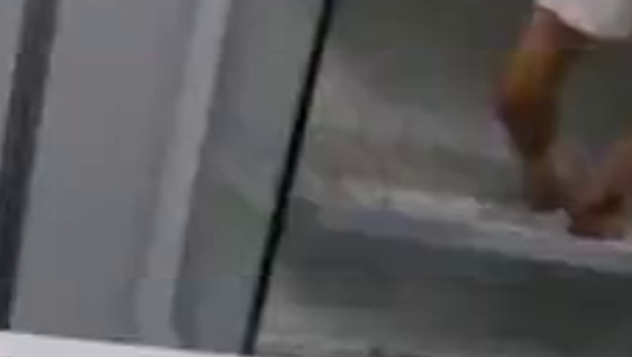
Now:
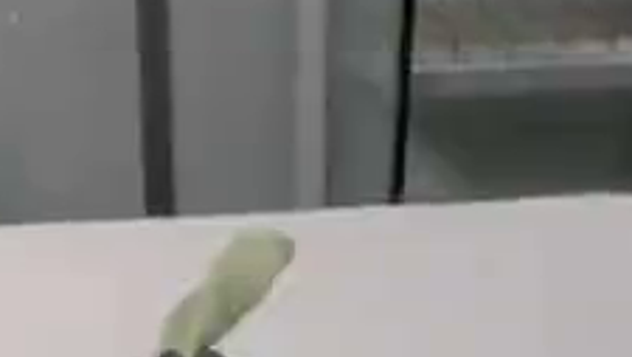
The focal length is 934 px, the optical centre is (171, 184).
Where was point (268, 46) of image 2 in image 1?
[139, 136]
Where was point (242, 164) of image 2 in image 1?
[90, 252]
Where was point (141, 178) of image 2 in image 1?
out of view
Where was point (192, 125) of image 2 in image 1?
[45, 202]
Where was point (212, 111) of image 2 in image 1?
[69, 191]
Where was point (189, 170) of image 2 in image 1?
[33, 248]
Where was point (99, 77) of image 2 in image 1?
out of view
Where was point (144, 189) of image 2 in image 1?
out of view
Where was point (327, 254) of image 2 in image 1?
out of view
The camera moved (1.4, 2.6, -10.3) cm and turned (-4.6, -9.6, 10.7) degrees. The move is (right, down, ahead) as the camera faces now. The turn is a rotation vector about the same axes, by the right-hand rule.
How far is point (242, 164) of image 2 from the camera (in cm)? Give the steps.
In image 1: (90, 252)
Lens distortion: small
Corrected for the turn = (90, 252) rotated by (4.6, 9.6, -10.7) degrees = (253, 176)
Shift in y = 176 - 164 = 12 px
Pixels from centre = 176 - 184 = -8 px
Depth = (focal length * move down - pixels from centre * move ahead) / shift = (934 * 2.6 - (-8) * (-10.3)) / 12 = (2428.4 - 82.4) / 12 = 2346 / 12 = 195.5 cm
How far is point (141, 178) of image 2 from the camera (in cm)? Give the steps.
In image 1: out of view, so can't triangulate
Estimated depth ~ 197.8 cm
